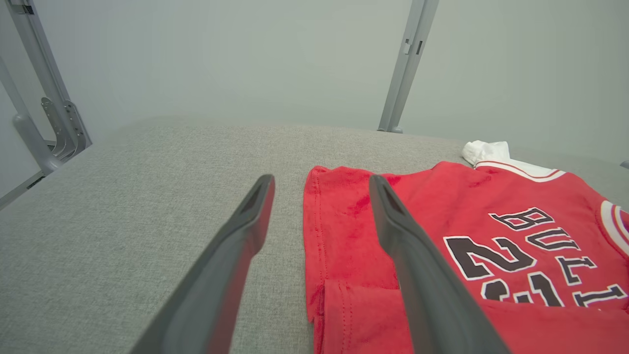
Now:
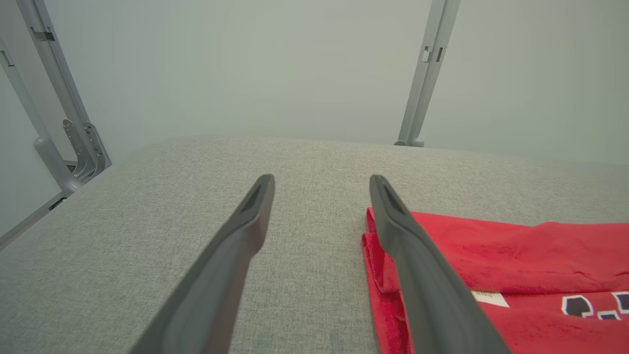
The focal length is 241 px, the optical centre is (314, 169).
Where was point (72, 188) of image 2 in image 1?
[52, 166]
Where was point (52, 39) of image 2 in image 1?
[31, 13]
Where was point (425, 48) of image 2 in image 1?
[406, 41]
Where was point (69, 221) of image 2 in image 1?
[63, 188]
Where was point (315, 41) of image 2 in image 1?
[302, 27]
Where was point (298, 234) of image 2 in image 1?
[281, 200]
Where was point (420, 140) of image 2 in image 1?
[400, 129]
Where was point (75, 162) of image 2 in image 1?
[54, 142]
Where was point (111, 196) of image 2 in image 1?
[103, 167]
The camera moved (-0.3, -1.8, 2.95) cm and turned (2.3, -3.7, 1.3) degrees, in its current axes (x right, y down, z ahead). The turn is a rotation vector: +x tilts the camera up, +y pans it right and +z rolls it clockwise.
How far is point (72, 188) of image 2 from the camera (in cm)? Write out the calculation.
Same point in image 1: (52, 166)
Lens distortion: too large to triangulate
Estimated depth ≈ 69.8 cm
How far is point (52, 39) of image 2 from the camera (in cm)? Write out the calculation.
Same point in image 1: (31, 13)
Lens distortion: too large to triangulate
Estimated depth ≈ 60.0 cm
